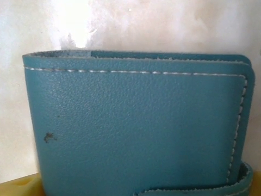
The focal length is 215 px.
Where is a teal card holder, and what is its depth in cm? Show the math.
Position in the image: (142, 131)
Edges: (35, 139), (244, 139)
Apparent size = 244 − 35 = 209 px
True size ≈ 6.7 cm
Distance from the camera = focal length × true size / apparent size = 215 × 6.7 / 209 = 6.9 cm
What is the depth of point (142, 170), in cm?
6.8
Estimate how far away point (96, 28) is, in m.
0.077
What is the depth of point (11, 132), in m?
0.092
